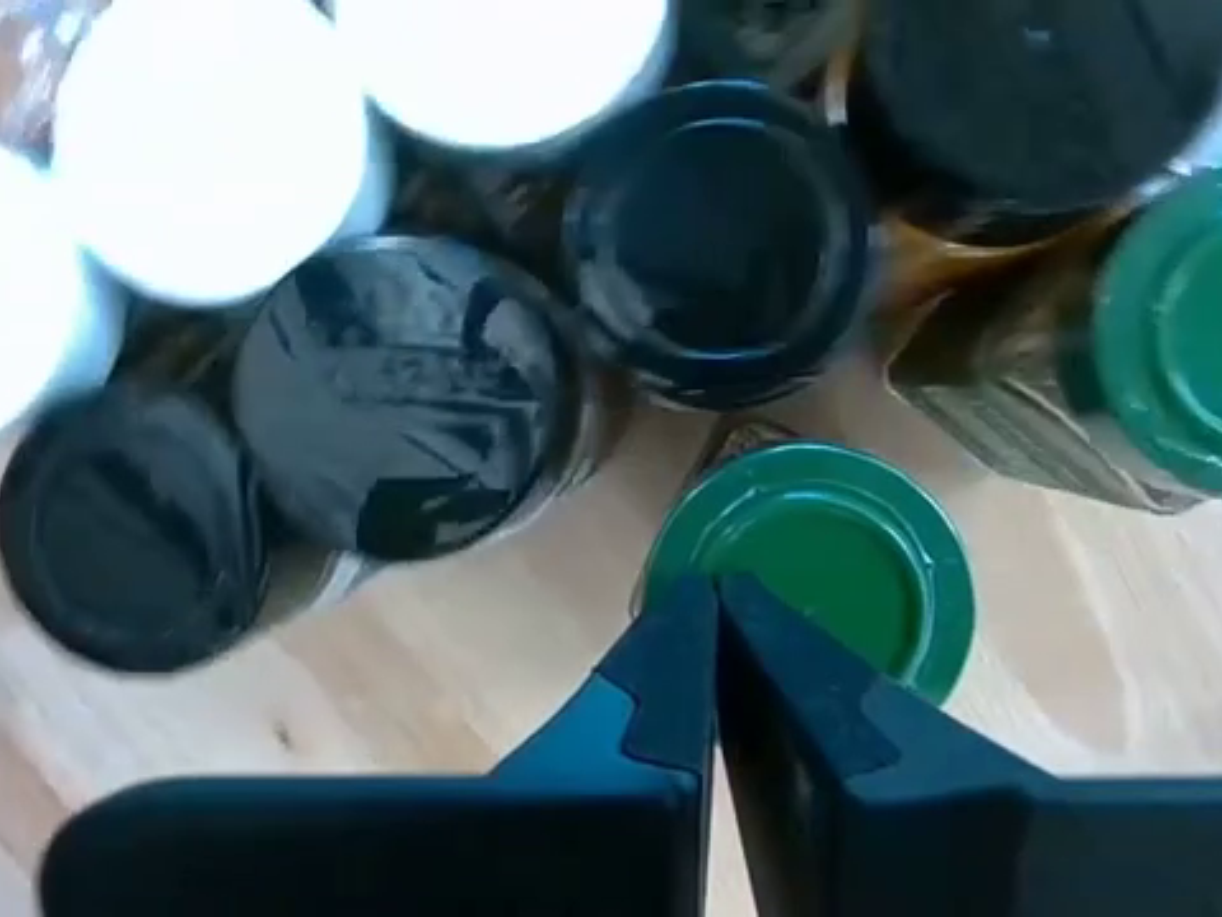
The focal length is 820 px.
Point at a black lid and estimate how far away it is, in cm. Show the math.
Position in the image: (126, 523)
Endpoints: (131, 388), (131, 671)
Apparent size = 671 - 388 = 283 px
Real size ≈ 4.1 cm
Depth = focal length × real size / apparent size = 820 × 4.1 / 283 = 11.9 cm
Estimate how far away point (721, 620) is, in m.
0.089
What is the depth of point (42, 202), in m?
0.110
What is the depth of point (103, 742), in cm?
28.2
